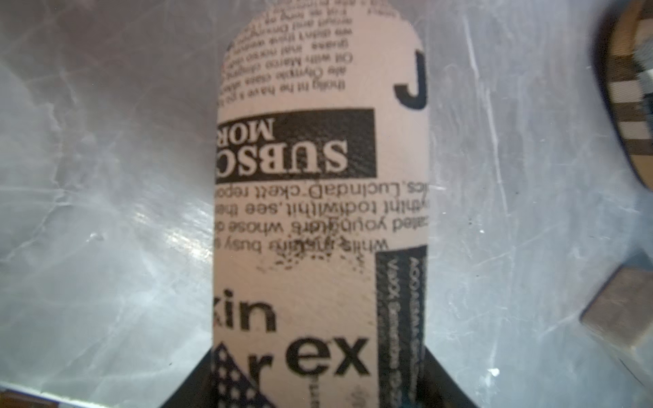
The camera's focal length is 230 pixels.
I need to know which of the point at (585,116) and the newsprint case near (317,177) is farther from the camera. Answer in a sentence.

The point at (585,116) is further.

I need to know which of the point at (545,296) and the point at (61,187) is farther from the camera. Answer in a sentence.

The point at (545,296) is further.

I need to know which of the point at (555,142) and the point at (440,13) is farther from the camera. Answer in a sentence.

The point at (555,142) is further.

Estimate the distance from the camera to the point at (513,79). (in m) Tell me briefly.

Close to 0.142 m.

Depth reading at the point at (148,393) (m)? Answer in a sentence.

The depth is 0.131 m.

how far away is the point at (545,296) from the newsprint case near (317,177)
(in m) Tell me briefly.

Roughly 0.247 m in a straight line.

